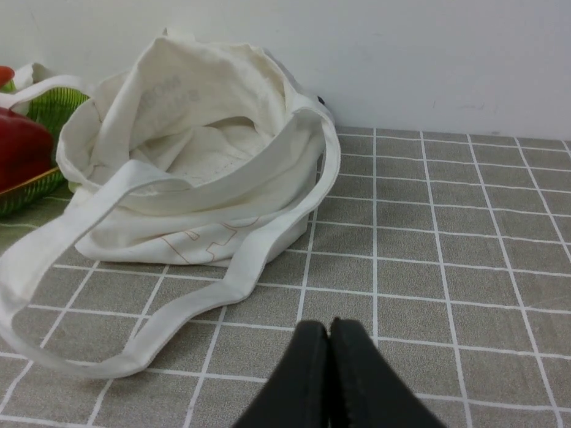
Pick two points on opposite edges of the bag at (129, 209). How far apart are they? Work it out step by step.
Physical size: about 21.6 cm
Edges: (3, 253), (337, 138)
Size in the image = sqrt((337 - 3)^2 + (253 - 138)^2) = 353 px
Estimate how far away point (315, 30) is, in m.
0.532
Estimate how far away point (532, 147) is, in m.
0.558
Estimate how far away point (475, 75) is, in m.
0.546
